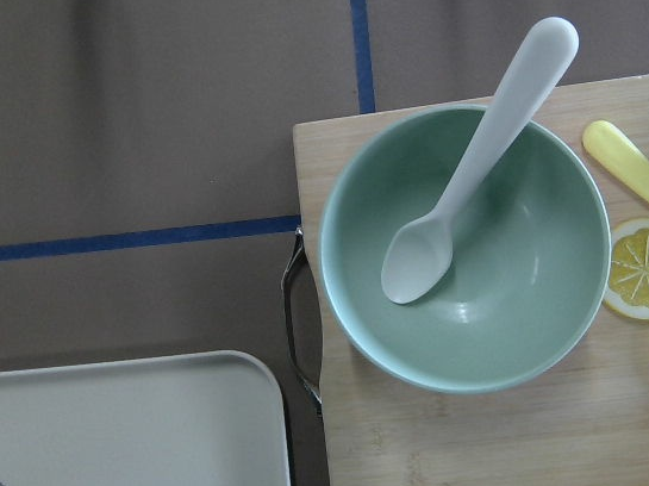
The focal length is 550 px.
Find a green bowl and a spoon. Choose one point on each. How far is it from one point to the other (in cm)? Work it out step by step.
Green bowl: pixel (517, 298), depth ~ 29.3 cm
Spoon: pixel (419, 254), depth ~ 29.6 cm
Difference in the image plane ~ 5.7 cm
Depth difference = 29.6 - 29.3 = 0.3 cm
Total distance = sqrt(difference in the image plane**2 + depth difference**2) = sqrt(5.7**2 + 0.3**2) = 5.7 cm
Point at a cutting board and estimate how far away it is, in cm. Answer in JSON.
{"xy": [588, 429], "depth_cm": 32.0}
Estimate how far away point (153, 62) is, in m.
0.37
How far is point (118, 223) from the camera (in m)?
0.36
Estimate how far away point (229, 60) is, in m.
0.36
